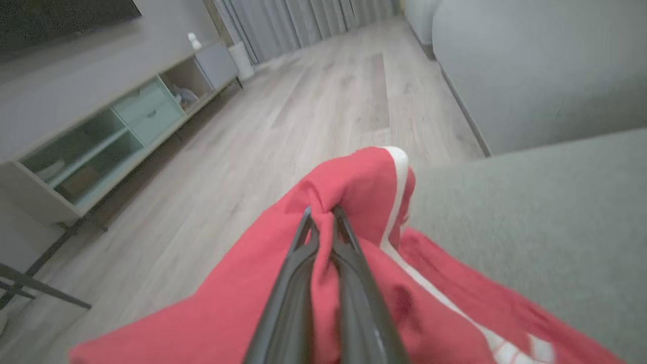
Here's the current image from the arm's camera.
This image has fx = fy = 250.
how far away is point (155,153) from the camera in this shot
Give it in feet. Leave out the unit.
6.4
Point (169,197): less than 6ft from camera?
yes
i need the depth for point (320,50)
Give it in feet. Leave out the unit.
8.8
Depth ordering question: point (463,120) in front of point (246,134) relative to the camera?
yes
